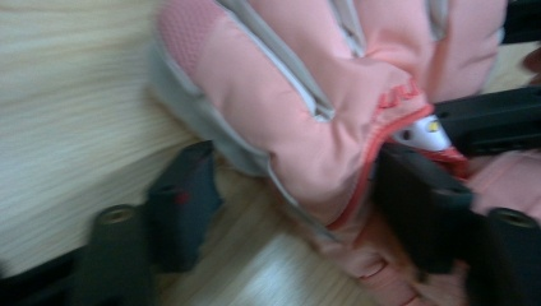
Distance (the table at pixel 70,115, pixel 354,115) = 9.7 centimetres
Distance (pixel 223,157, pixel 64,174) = 5.4 centimetres
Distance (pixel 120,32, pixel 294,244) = 11.4 centimetres
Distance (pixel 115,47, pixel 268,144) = 7.6 centimetres
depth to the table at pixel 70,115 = 9.8 centimetres
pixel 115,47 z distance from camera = 11.1 centimetres
